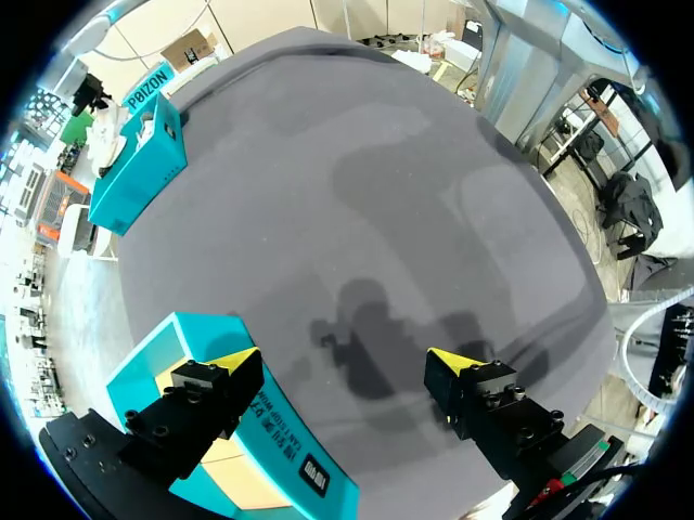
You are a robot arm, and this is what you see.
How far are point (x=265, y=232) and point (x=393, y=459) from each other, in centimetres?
roughly 42.7 centimeters
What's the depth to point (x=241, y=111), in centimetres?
roughly 45.4 centimeters
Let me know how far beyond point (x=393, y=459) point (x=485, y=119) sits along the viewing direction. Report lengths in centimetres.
roughly 11.3 centimeters
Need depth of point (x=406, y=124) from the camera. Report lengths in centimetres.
roughly 38.2 centimeters
